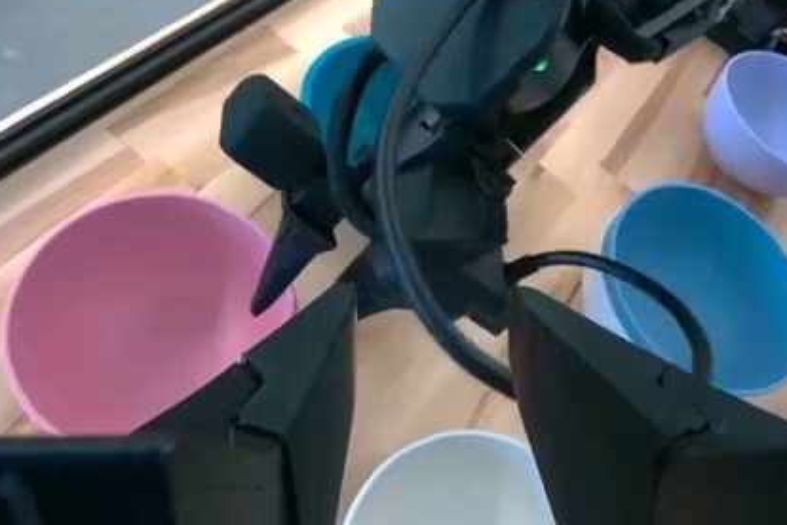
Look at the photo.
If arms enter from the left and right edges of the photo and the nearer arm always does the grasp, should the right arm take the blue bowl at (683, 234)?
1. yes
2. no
1. yes

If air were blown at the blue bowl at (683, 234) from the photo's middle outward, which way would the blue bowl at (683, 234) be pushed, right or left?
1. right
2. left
1. right

